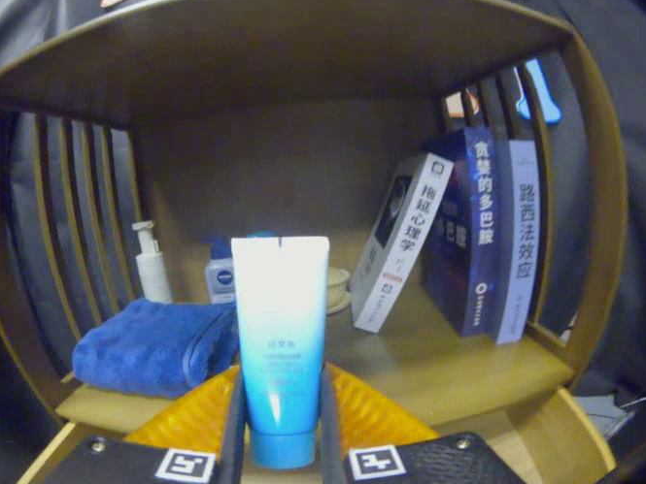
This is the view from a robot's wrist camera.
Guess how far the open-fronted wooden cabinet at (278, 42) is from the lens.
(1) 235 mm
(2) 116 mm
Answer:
(1) 235 mm
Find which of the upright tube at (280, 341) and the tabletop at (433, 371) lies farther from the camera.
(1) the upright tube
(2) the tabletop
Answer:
(2) the tabletop
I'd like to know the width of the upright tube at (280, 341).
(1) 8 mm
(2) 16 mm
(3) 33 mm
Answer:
(3) 33 mm
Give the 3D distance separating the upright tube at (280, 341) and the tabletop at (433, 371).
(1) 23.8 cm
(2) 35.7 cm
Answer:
(1) 23.8 cm
